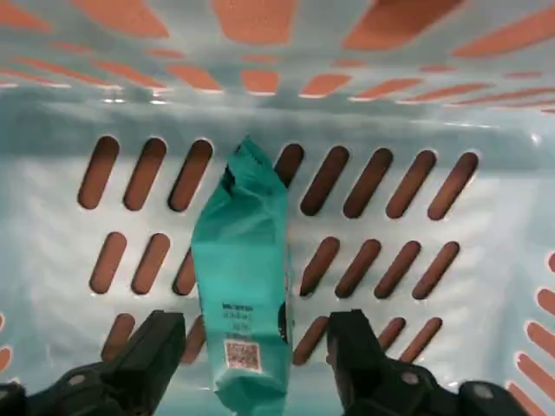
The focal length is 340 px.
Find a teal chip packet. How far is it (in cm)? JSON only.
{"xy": [239, 234], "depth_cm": 12.5}
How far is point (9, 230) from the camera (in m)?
0.160
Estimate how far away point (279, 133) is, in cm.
15.9
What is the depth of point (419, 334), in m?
0.196
